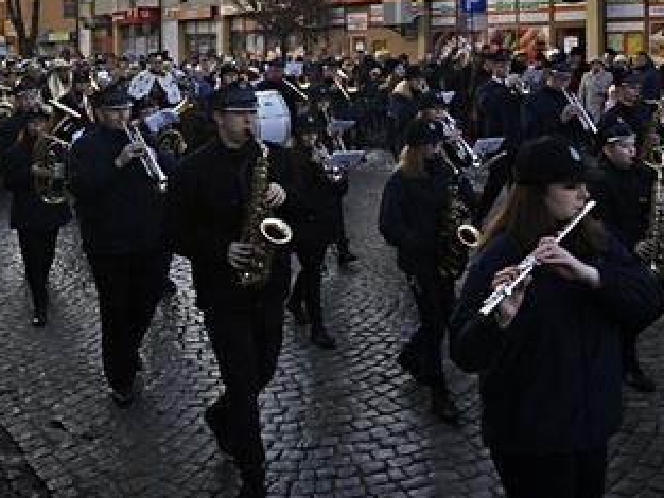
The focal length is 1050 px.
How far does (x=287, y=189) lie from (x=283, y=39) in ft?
94.3

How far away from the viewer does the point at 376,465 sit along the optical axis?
5846 mm

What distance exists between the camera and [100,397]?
7312 mm

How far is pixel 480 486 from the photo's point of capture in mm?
5490

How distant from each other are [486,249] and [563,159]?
1.43 feet

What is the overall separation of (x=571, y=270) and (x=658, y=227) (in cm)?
409

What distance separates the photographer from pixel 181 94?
1721 centimetres

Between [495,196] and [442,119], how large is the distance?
493 centimetres

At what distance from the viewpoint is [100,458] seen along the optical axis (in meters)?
6.22

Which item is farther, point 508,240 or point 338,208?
point 338,208

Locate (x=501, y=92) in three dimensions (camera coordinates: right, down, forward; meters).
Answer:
(2.21, -2.05, 13.44)

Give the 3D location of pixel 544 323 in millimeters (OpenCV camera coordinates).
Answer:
(713, 248, 3473)

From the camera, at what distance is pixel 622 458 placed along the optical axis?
223 inches

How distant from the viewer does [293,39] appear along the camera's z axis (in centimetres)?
3857

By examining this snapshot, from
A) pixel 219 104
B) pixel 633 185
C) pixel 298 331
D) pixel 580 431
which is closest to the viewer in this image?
pixel 580 431

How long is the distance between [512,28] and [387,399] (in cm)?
2341

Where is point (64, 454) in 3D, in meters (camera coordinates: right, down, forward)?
(-1.55, 1.20, 6.33)

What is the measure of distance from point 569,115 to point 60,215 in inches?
197

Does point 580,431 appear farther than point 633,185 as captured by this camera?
No

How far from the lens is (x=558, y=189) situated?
352cm

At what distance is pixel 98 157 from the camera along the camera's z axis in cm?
724

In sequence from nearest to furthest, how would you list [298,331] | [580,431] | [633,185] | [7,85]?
1. [580,431]
2. [633,185]
3. [298,331]
4. [7,85]
